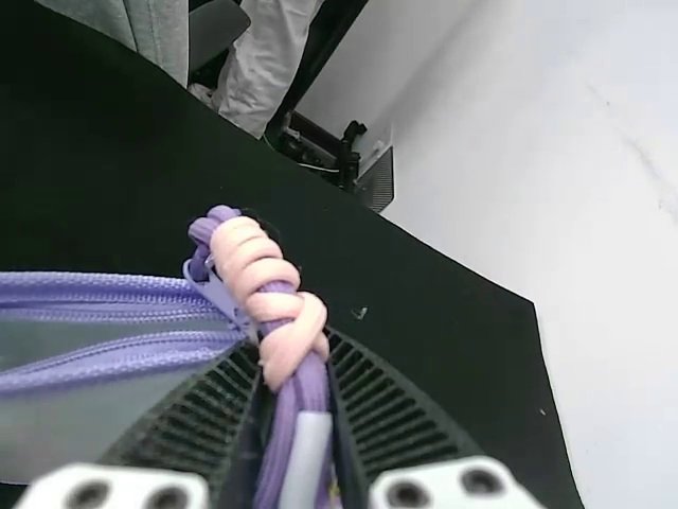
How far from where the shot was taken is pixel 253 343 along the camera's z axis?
12.1 centimetres

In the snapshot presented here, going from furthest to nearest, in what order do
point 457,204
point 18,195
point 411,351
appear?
point 457,204, point 411,351, point 18,195

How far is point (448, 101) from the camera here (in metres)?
1.37

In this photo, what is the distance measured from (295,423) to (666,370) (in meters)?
0.65

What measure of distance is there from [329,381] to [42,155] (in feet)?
1.27

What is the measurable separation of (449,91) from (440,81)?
0.09 metres

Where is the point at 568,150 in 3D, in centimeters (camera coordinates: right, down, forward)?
(43.5, -18.3, 88.8)

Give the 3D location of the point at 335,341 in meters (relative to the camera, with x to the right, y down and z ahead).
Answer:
(0.001, 0.023, 0.121)

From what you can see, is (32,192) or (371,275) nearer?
(32,192)

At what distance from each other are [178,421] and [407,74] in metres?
1.77

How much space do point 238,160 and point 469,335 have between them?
0.34m

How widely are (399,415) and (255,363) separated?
3.8 cm

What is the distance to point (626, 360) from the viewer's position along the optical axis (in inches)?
25.12

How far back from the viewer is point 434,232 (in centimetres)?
115.8

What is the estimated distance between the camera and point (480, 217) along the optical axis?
40.48 inches

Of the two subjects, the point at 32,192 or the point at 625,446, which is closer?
the point at 32,192

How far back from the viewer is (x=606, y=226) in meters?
0.75

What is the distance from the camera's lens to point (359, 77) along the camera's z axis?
5.902 ft

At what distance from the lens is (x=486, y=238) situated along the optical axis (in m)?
0.98

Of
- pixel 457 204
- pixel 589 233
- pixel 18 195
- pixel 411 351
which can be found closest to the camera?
pixel 18 195

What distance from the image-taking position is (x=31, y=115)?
413 millimetres

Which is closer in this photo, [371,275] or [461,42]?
[371,275]

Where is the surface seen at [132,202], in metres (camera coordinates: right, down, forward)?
(-0.172, -0.041, 0.417)
